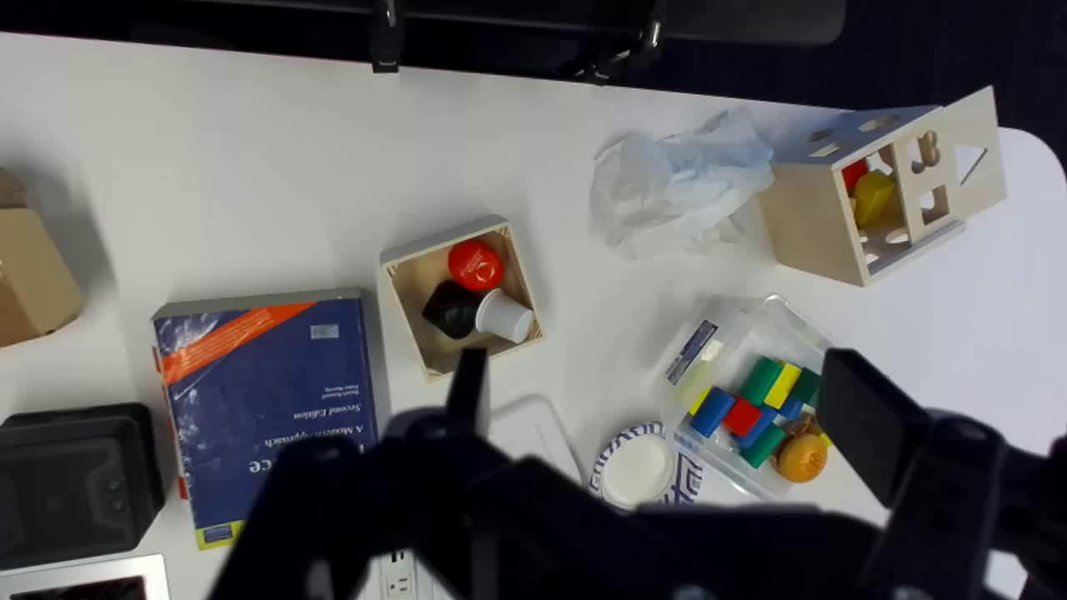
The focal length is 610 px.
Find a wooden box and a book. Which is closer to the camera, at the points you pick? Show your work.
Wooden box: at (417, 261), depth ≈ 63.8 cm
Book: at (261, 355), depth ≈ 57.8 cm
Depths: 57.8 < 63.8
Answer: book
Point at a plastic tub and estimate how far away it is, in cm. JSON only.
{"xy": [743, 330], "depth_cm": 73.6}
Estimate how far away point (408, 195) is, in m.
0.63
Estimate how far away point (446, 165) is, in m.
0.63
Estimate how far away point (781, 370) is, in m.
0.77
